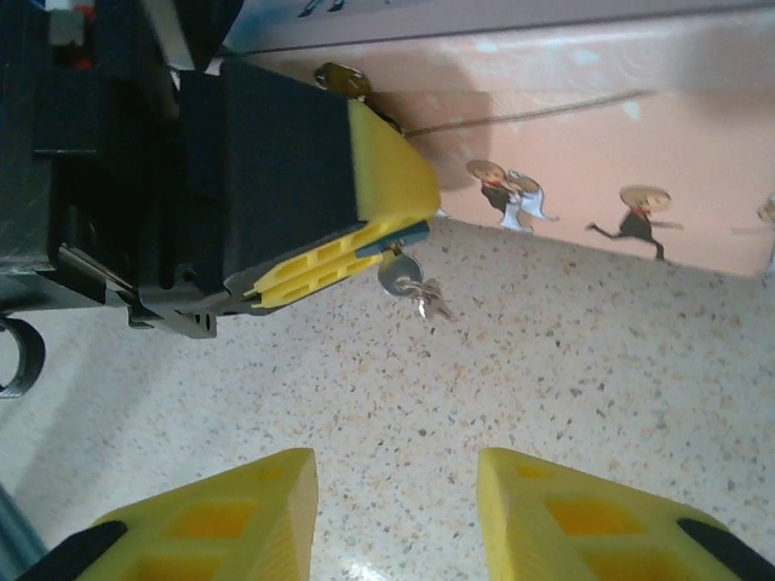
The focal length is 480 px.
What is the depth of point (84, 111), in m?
0.091
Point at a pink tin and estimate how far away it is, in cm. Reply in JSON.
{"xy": [606, 145], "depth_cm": 11.8}
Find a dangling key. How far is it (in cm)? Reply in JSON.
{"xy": [409, 281], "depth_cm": 14.7}
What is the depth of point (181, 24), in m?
0.142
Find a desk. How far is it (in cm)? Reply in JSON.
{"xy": [581, 387], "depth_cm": 19.0}
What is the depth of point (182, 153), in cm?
12.2
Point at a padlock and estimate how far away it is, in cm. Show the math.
Position in the image: (340, 80)
Edges: (315, 71), (372, 90)
Size in the image = √((372 - 315)² + (90 - 71)²) = 60 px
Physical size ≈ 1.9 cm
Distance = focal length · physical size / size in the image = 480 · 1.9 / 60 = 15.2 cm
